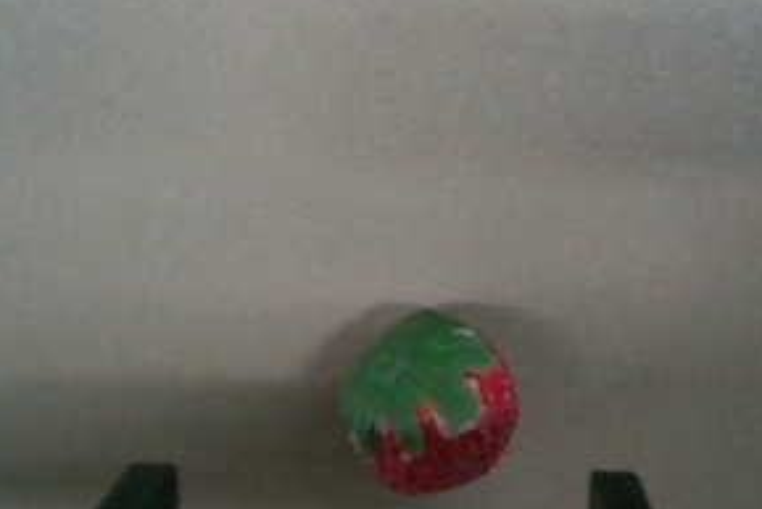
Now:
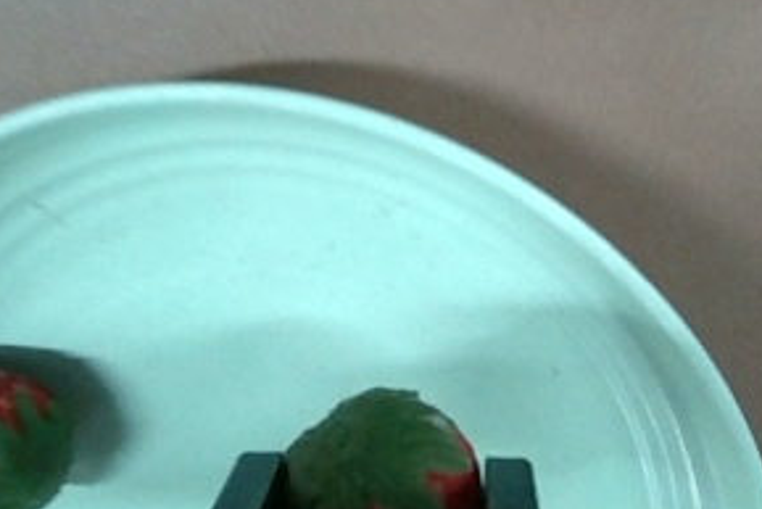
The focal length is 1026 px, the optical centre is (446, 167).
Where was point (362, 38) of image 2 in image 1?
out of view
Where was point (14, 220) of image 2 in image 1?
out of view
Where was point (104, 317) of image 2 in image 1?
out of view
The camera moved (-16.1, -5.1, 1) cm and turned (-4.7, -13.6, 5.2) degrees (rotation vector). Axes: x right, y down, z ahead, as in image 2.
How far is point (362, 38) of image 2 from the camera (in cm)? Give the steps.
In image 1: out of view, so can't triangulate
Depth by eye ≈ 18.7 cm
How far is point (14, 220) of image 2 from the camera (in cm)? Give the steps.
In image 1: out of view, so can't triangulate
Depth by eye ≈ 19.5 cm
